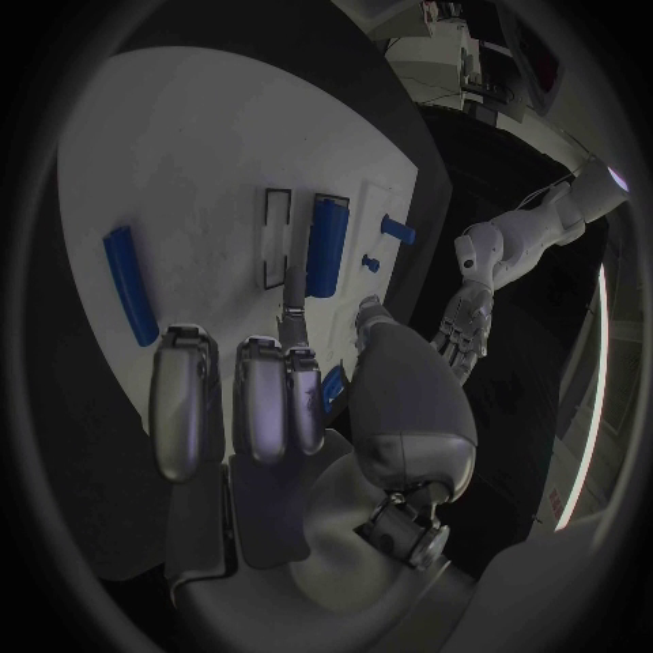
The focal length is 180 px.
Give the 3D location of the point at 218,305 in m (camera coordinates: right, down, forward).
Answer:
(-0.072, -0.011, 0.114)

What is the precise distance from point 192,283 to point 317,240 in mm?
88

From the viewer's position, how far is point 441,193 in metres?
0.411

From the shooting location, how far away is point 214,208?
87 mm

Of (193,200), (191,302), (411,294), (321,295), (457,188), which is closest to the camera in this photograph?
(193,200)

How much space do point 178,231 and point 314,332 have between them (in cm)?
16.4

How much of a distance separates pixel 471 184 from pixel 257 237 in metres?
1.530

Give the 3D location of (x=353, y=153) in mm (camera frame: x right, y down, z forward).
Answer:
(28, -129, 140)

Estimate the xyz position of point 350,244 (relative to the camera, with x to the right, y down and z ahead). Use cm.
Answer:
(3.1, -7.2, 19.3)

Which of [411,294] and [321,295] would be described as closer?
[321,295]

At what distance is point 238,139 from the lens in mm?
78

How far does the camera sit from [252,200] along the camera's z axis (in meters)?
0.102

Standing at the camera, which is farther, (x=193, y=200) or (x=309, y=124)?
(x=309, y=124)

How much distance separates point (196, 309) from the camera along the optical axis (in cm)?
10.3

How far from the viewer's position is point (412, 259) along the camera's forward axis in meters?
0.406

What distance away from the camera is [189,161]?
0.065 m

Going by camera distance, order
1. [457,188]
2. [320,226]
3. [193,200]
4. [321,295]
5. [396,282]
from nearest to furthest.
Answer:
[193,200] < [320,226] < [321,295] < [396,282] < [457,188]

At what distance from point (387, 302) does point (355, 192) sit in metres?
0.245

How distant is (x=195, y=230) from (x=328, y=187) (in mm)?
108

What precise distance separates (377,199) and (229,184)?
16.2 centimetres

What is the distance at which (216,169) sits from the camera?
0.255ft

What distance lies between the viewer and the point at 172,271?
8.2 cm

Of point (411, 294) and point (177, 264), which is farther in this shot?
point (411, 294)
